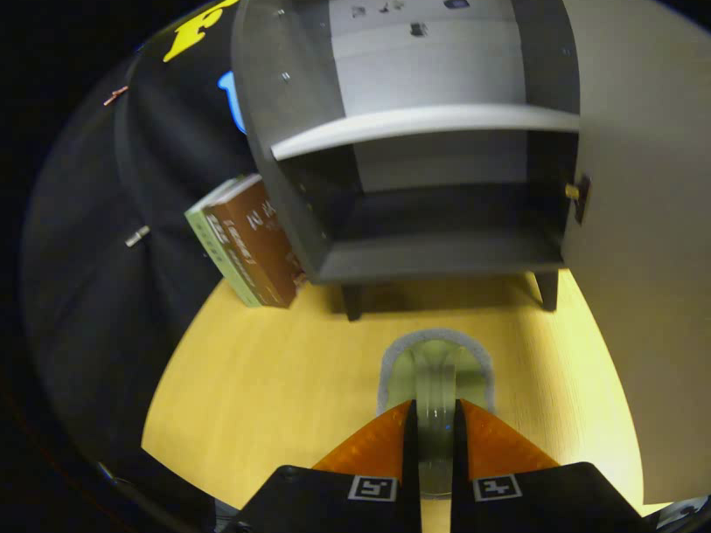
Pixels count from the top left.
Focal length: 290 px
What's the camera depth reading for the yellow wood-grain tabletop seen at (266, 387)? No need to be exact. Answer: around 44 cm
Please identify which of the surface at (612, 159) and the dark grey wooden cabinet seen at (283, 126) is nearest the camera. Answer: the surface at (612, 159)
Work out which of the surface at (347, 335) and the small brass-coloured fitting seen at (572, 190) is closer to the camera. Answer: the small brass-coloured fitting seen at (572, 190)
I want to know how far the yellow wood-grain tabletop seen at (266, 387) is from the dark grey wooden cabinet seen at (283, 126). No need to be exact. Answer: around 45 cm
In this picture, how far from the camera is the surface at (421, 165)? No need to be exact. Answer: around 57 cm
